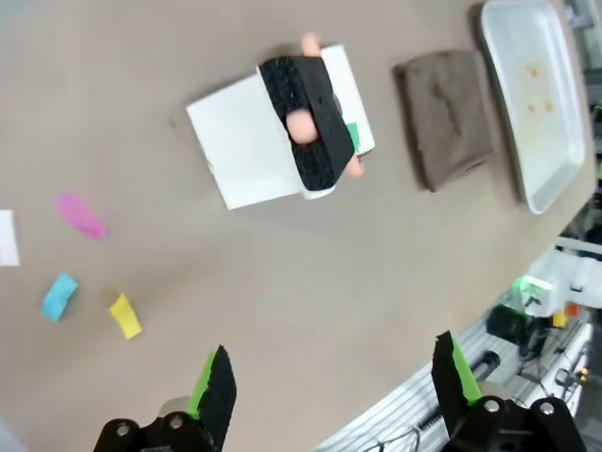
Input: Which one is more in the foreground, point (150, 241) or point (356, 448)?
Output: point (150, 241)
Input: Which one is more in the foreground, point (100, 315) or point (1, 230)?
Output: point (1, 230)
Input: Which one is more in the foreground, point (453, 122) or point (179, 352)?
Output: point (179, 352)
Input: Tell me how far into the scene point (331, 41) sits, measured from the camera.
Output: approximately 364 mm
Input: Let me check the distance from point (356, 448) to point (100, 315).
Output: approximately 595 mm
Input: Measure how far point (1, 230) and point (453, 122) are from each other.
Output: approximately 519 mm
